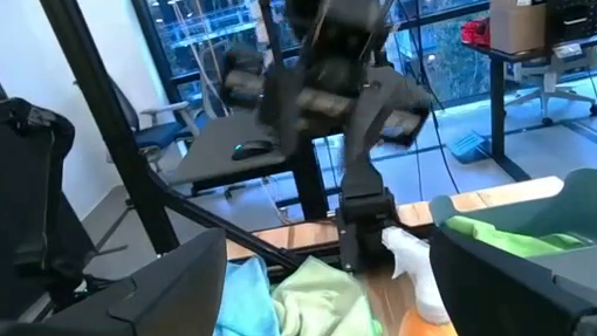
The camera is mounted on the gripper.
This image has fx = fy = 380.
Between the spot at pixel column 525, row 16 and the spot at pixel column 186, row 127, the one that comes first in depth is the spot at pixel column 525, row 16.
Relative to the camera, the spot at pixel column 172, row 134 sits at a depth of 3.30 metres.
The z-distance from the camera to the spot at pixel column 143, row 12 is 3.54 metres.
The camera depth at the spot at pixel column 441, row 150 is 2.93 metres.
From where the picture was taken, the spot at pixel column 481, row 57 is about 3.49 metres away.
In camera coordinates, the spot at pixel column 432, row 52 has a depth of 3.54 metres.
